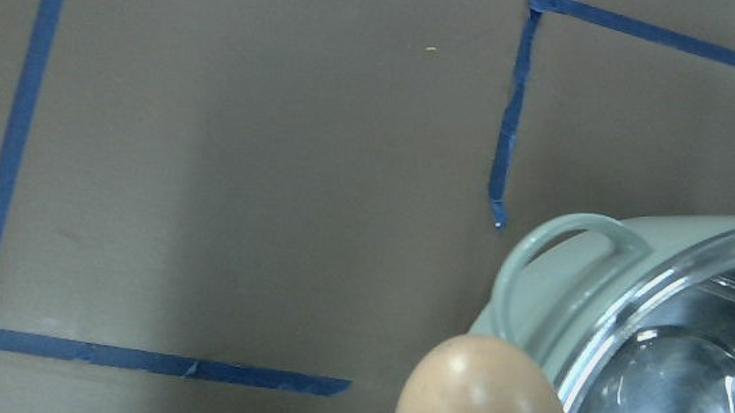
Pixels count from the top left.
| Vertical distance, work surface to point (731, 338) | 4.4 cm. |
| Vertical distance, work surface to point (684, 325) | 4.0 cm. |
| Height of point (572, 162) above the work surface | 0.0 cm. |
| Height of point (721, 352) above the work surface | 3.9 cm. |
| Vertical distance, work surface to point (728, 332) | 4.6 cm. |
